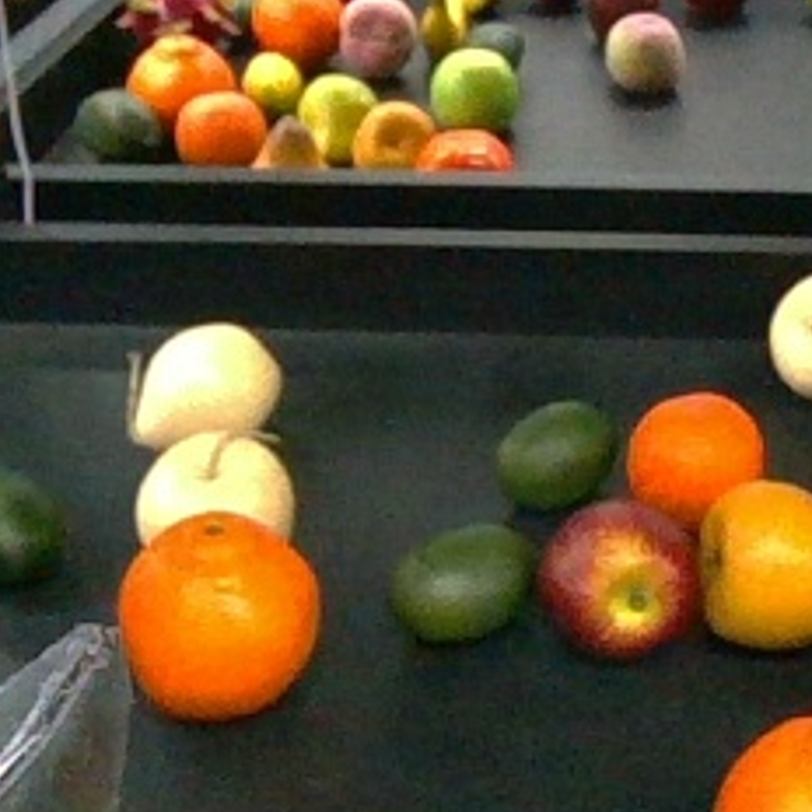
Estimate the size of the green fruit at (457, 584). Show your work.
Real span ≈ 7.1 cm
Opposite edges: (393, 584), (530, 584)
Apparent span = 530 - 393 = 137 px
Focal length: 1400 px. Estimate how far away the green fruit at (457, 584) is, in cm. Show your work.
Distance = focal length * real span / apparent span = 1400 * 7.1 / 137 = 72.6 cm
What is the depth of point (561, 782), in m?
0.66
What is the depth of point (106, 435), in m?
0.90
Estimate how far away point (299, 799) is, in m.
0.65
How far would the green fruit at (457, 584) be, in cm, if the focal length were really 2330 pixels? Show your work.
Distance = focal length * real span / apparent span = 2330 * 7.1 / 137 = 120.8 cm
